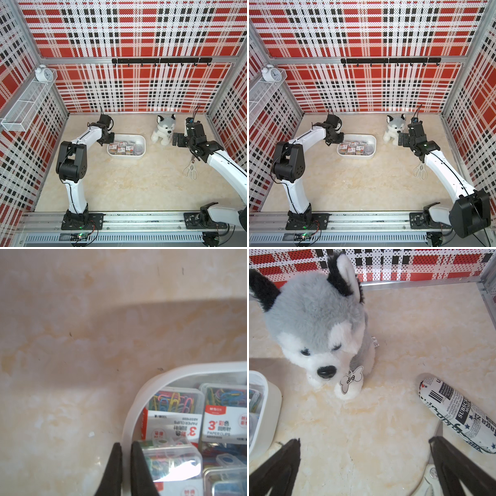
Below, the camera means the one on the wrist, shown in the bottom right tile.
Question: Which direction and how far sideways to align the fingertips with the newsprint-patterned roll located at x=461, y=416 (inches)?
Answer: 6.8 inches to the right.

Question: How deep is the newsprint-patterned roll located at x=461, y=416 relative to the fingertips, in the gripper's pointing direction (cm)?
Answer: 12.9 centimeters.

